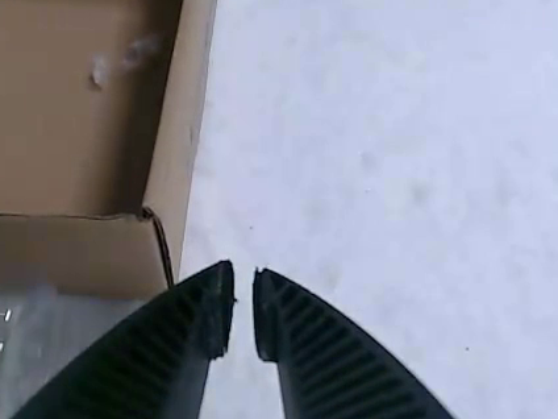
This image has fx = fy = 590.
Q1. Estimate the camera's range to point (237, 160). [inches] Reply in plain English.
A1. From the viewpoint of this photo, point (237, 160) is 8.2 inches away.

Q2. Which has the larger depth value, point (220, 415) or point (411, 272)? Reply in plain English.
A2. Seen from the camera, of point (220, 415) and point (411, 272) the further one is point (411, 272).

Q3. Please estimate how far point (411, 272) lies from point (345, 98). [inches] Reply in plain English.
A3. The vector from point (411, 272) to point (345, 98) has a length of 2.9 inches.

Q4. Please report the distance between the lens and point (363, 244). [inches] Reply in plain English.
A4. The camera sees point (363, 244) at a depth of 7.7 inches.

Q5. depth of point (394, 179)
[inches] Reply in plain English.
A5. The range from the camera to point (394, 179) is 8.2 inches.

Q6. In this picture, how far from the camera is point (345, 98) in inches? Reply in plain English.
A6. The photo places point (345, 98) at a depth of 8.9 inches.

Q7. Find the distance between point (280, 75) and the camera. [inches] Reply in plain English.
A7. The estimated depth of point (280, 75) from the camera is 9.0 inches.

